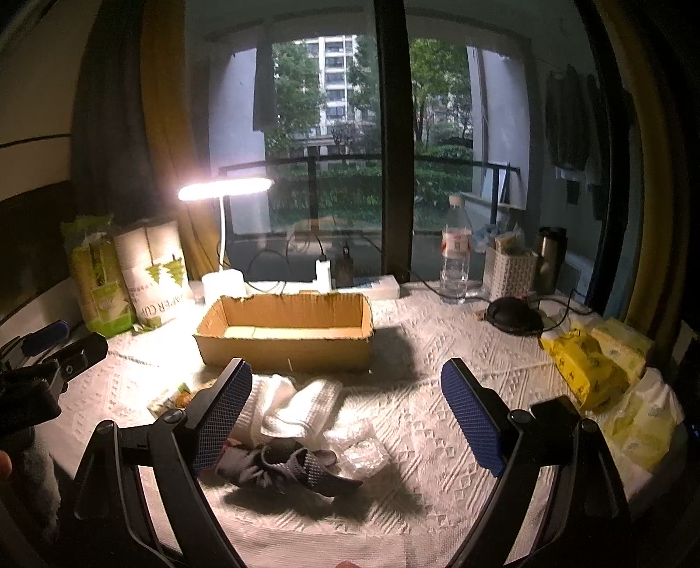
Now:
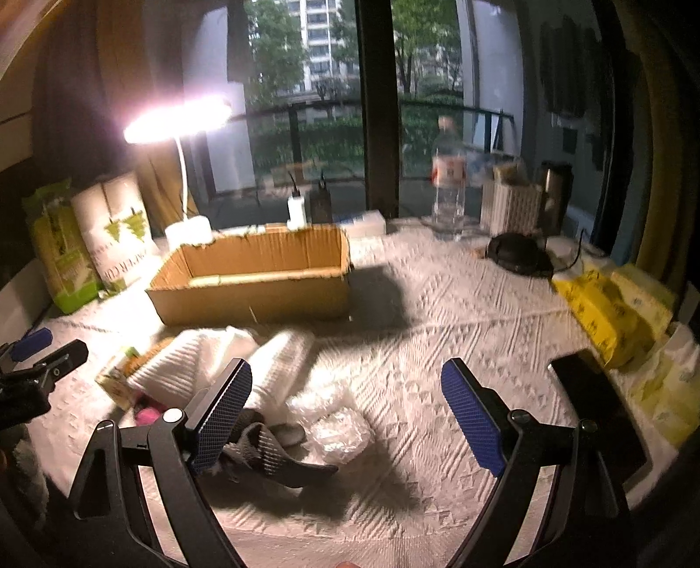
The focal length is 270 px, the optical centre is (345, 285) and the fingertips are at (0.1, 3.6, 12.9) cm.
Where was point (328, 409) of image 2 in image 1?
[357, 439]
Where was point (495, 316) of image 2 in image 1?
[488, 370]
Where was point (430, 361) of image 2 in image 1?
[433, 406]
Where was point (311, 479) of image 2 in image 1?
[342, 490]
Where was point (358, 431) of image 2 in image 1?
[380, 453]
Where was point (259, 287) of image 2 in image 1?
[298, 344]
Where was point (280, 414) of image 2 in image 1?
[316, 443]
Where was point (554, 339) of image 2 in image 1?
[536, 388]
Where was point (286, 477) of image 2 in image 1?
[325, 487]
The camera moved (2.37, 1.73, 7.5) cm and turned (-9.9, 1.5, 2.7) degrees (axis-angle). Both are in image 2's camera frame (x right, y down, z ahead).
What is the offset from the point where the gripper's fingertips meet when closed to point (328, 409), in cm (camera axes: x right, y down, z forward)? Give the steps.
Same point in image 1: (357, 439)
Lens distortion: too large to triangulate
Depth ≈ 18.1 cm
Right of the camera ≈ -1.2 cm
Down from the camera ≈ 9.0 cm
From the fingertips = (right, down, depth) − fingertips = (-1.2, 9.0, 18.1) − (0.1, 3.6, 12.9) = (-1.3, 5.4, 5.2) cm
Would the fingertips close on that exact spot? no
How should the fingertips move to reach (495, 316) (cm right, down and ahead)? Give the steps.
Same point in image 1: (488, 370)
Lens distortion: too large to triangulate
Depth ≈ 29.2 cm
Right of the camera ≈ 18.3 cm
Down from the camera ≈ 3.7 cm
From the fingertips = (right, down, depth) − fingertips = (18.3, 3.7, 29.2) − (0.1, 3.6, 12.9) = (18.2, 0.1, 16.3) cm
Would the fingertips close on that exact spot? no
